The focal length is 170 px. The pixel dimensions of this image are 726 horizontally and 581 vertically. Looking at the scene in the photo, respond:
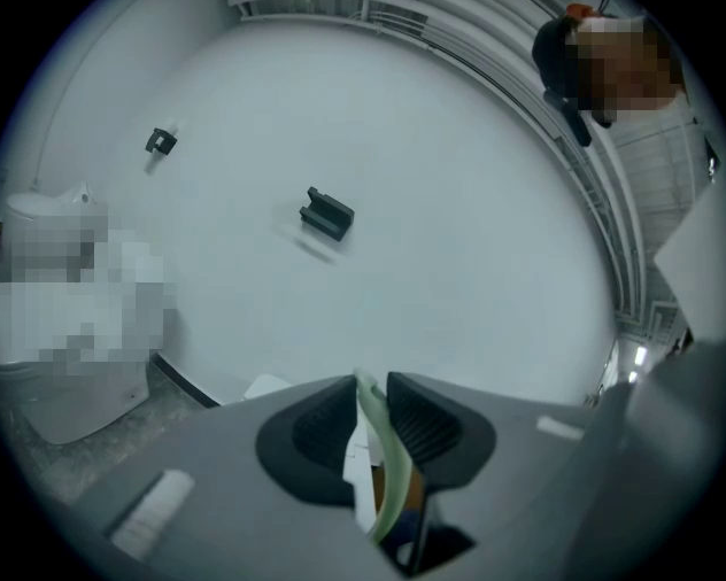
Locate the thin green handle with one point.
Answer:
[394,464]

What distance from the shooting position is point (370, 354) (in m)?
0.660

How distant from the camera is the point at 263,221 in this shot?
0.587 metres

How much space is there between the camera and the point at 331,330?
640 millimetres

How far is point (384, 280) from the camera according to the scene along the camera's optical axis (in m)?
0.644

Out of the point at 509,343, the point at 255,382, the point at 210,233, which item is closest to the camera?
the point at 255,382

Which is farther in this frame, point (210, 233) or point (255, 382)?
point (210, 233)

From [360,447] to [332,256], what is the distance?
2.110 ft

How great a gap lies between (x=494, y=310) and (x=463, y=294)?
0.690 feet

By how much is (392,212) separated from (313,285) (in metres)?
0.407

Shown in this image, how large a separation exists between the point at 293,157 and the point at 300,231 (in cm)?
32.2

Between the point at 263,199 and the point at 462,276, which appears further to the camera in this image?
the point at 462,276

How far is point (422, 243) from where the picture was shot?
2.113ft

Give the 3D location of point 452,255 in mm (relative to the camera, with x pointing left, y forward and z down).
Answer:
(-368, 658, -146)

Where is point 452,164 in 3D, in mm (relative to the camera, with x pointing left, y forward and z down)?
(-400, 627, -573)

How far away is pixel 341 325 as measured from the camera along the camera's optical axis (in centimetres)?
64.2

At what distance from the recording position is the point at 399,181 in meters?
0.617

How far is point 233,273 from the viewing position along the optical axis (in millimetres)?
589
